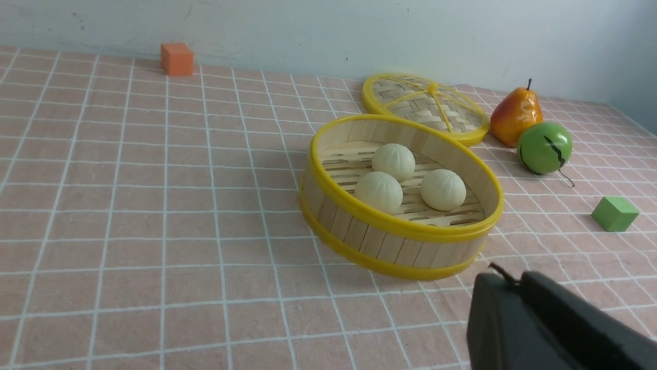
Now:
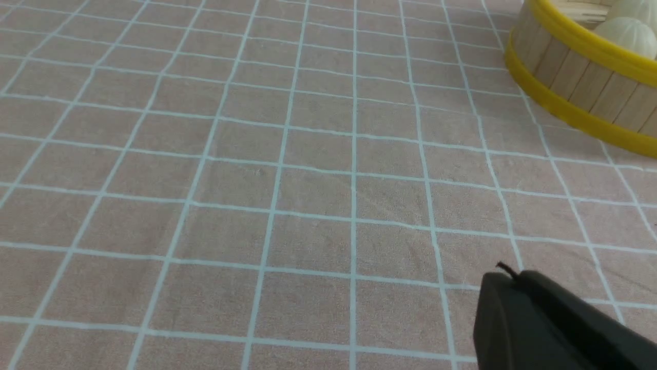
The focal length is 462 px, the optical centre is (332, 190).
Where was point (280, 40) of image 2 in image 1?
[90, 210]
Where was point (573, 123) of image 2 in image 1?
[348, 260]
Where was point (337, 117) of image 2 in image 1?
[147, 290]
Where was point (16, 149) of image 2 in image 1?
out of view
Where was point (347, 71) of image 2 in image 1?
[158, 235]
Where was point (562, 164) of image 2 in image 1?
[340, 301]
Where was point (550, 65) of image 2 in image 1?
[325, 217]
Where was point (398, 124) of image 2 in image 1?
[204, 287]
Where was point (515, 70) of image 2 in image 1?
[305, 214]
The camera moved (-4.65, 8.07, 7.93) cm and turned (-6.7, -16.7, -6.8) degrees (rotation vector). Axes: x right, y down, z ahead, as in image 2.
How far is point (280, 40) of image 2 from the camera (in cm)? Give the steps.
Same point in image 1: (90, 210)
Lens distortion: small
Without the rotation = (90, 210) rotated by (6.7, 16.7, 6.8) degrees = (244, 138)
Disparity in y = 138 - 40 = 98 px
Pixels from centre = 138 - 190 = -52 px
Depth = (focal length × move down - pixels from centre × move ahead) / disparity = (462 × 8.07 - (-52) × 7.93) / 98 = (3728.34 - (-412.36)) / 98 = 4140.7 / 98 = 42.3 cm
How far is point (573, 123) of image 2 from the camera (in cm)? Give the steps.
Same point in image 1: (348, 260)
Lens distortion: small
Without the rotation = (348, 260) rotated by (6.7, 16.7, 6.8) degrees = (481, 217)
Disparity in y = 217 - 123 = 94 px
Pixels from centre = 217 - 190 = 27 px
Depth = (focal length × move down - pixels from centre × move ahead) / disparity = (462 × 8.07 - 27 × 7.93) / 94 = (3728.34 - 214.11) / 94 = 3514.23 / 94 = 37.4 cm
